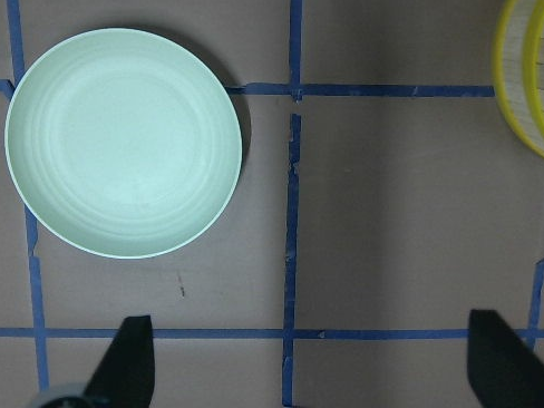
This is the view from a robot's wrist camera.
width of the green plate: 200 mm.
